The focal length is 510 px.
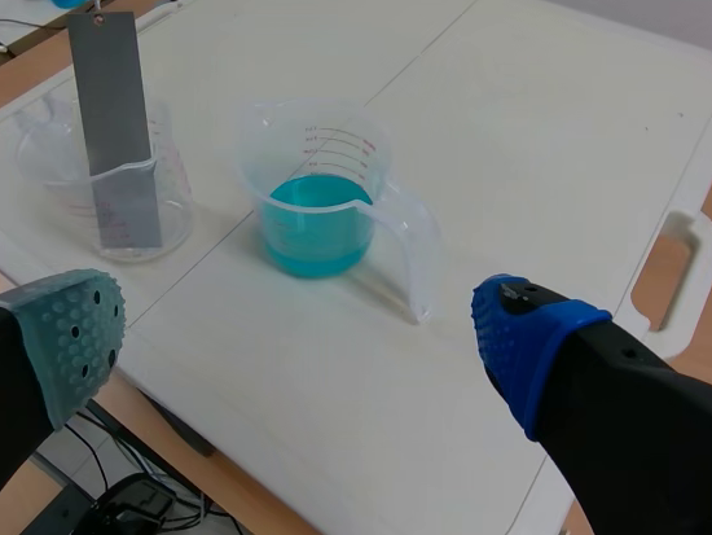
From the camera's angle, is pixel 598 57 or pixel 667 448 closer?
pixel 667 448

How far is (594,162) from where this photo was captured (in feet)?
1.377

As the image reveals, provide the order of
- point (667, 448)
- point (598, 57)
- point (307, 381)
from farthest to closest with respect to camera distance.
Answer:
point (598, 57) → point (307, 381) → point (667, 448)

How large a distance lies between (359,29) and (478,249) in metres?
0.292

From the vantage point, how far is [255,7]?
54.6 centimetres

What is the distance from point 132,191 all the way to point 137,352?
105 mm

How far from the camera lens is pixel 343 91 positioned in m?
0.467

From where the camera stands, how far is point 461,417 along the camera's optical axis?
0.300m

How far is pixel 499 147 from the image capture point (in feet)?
1.407

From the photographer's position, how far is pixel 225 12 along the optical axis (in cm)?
53.8

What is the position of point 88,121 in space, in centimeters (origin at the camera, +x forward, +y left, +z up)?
(33.1, 17.7, 9.7)

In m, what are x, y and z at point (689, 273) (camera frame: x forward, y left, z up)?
(0.377, -0.247, -0.005)

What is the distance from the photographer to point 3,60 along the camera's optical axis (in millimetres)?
848

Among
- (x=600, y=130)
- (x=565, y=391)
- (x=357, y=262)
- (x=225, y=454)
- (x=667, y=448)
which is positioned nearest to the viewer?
(x=667, y=448)

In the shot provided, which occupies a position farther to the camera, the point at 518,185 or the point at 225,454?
the point at 518,185

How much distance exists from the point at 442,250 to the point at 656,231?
0.540ft

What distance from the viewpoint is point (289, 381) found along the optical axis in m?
0.311

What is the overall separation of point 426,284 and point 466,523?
0.460 ft

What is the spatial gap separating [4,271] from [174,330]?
140 millimetres

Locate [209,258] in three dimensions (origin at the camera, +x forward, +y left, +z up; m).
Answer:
(0.361, 0.105, 0.006)

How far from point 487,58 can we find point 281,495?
1.412 ft

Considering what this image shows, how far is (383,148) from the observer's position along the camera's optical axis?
12.98 inches

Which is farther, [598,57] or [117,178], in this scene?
[598,57]
